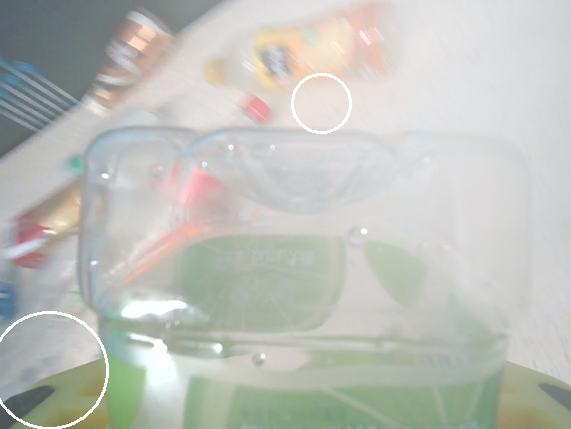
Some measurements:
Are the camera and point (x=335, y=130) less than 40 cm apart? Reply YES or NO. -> YES
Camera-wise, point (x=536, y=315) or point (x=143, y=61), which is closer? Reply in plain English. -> Of point (x=536, y=315) and point (x=143, y=61), the shallower in depth is point (x=536, y=315).
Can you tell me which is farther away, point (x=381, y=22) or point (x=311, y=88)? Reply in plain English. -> Comparing point (x=381, y=22) with point (x=311, y=88), the object at greater depth is point (x=311, y=88).
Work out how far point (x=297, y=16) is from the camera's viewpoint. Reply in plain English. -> The distance between the camera and point (x=297, y=16) comes out to 41.3 cm.
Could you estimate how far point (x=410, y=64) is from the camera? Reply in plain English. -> The distance between the camera and point (x=410, y=64) comes out to 31.8 cm.
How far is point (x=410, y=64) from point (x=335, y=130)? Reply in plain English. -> As the crow flies, point (x=410, y=64) to point (x=335, y=130) is 9.0 cm.
